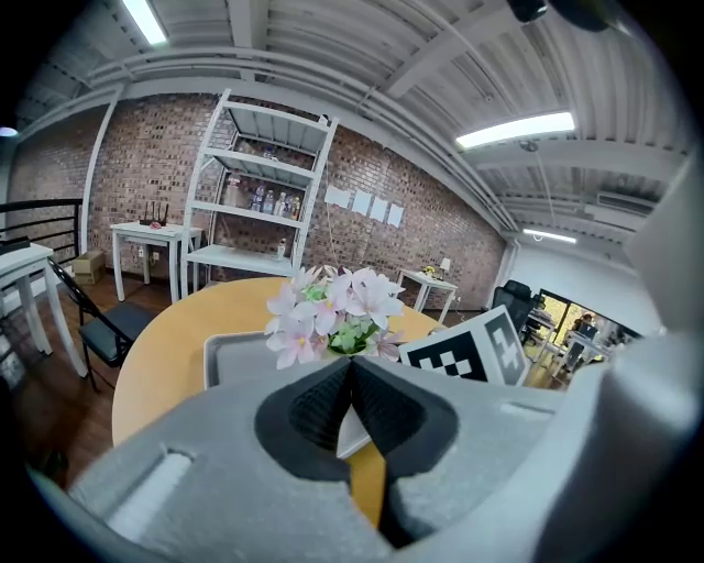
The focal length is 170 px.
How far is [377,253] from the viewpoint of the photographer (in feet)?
7.809

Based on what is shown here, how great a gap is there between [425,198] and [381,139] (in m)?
1.134

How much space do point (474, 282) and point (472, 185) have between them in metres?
2.512

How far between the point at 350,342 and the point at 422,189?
2856 mm

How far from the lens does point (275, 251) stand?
179.7 centimetres

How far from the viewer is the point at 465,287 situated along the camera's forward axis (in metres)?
3.630

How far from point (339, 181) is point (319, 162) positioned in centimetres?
74.8

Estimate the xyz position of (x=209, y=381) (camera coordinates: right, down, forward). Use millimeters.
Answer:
(-204, 146, 172)

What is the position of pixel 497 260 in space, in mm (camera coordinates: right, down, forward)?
(4355, -576, 4022)

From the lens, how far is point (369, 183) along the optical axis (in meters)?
2.002

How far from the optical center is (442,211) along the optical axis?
2621 millimetres

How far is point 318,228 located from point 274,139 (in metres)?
1.134

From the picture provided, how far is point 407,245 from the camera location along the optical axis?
254.5cm

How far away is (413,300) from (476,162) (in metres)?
2.674

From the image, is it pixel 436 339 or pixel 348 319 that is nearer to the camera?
pixel 436 339

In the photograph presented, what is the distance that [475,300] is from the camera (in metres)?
4.075

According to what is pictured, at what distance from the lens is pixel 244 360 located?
0.244m

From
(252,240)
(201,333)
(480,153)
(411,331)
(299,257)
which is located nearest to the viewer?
(201,333)

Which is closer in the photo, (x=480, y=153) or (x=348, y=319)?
(x=348, y=319)

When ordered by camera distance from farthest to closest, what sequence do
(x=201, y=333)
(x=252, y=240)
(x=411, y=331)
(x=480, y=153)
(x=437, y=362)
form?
1. (x=480, y=153)
2. (x=252, y=240)
3. (x=411, y=331)
4. (x=201, y=333)
5. (x=437, y=362)

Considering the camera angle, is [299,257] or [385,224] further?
[385,224]

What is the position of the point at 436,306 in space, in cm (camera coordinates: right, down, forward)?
(177.0, 57.1, 326.1)

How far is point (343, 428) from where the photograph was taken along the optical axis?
0.177 metres
